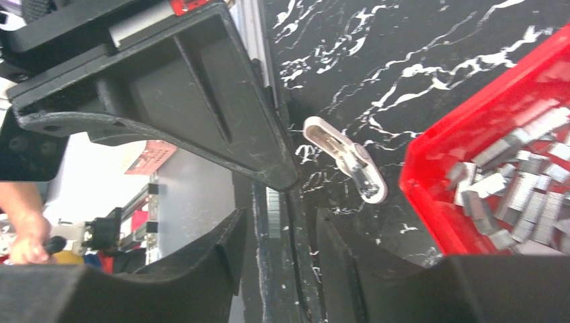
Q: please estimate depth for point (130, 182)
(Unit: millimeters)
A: Approximately 976 millimeters.
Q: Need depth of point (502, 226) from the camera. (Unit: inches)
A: Approximately 8.6 inches.
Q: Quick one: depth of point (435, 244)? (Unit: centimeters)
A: Approximately 25.6 centimeters.
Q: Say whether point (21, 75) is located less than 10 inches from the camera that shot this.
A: Yes.
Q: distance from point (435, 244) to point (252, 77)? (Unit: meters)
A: Approximately 0.224 meters.
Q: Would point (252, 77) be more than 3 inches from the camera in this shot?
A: Yes.
